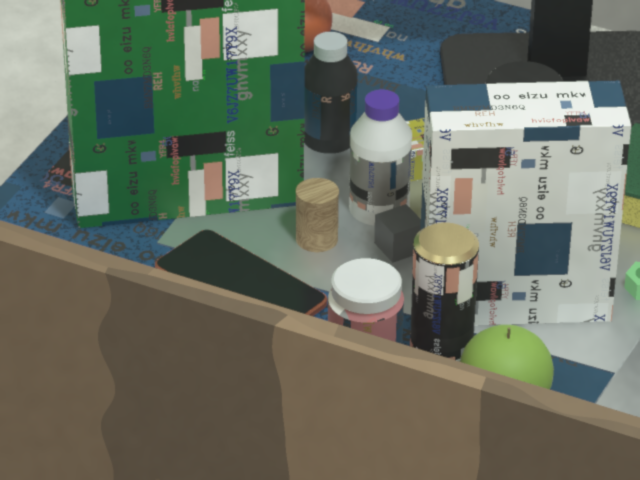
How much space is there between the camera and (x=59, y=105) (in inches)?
155.72

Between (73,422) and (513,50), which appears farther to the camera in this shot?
(513,50)

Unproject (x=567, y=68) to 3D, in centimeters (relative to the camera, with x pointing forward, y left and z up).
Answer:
(251.9, -23.8, 16.5)

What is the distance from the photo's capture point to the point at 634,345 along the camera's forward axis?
7.255 ft

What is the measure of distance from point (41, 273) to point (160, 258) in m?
0.450

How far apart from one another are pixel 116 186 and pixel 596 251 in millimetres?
434

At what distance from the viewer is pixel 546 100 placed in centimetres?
214.8

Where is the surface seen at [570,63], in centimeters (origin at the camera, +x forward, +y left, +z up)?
(251.6, -24.0, 16.9)

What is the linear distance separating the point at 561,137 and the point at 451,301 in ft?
0.525

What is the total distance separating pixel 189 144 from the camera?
7.583 feet

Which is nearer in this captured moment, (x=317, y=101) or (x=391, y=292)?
(x=391, y=292)

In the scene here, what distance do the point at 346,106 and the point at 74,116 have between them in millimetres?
276

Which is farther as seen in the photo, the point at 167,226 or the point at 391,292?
the point at 167,226

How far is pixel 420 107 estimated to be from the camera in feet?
8.205

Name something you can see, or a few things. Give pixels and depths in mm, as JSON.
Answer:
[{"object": "cube", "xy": [396, 232], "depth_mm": 2295}, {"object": "can", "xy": [444, 289], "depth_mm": 2124}]

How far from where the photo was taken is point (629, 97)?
8.199 ft

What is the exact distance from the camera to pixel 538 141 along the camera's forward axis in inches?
83.76

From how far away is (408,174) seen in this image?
92.06 inches
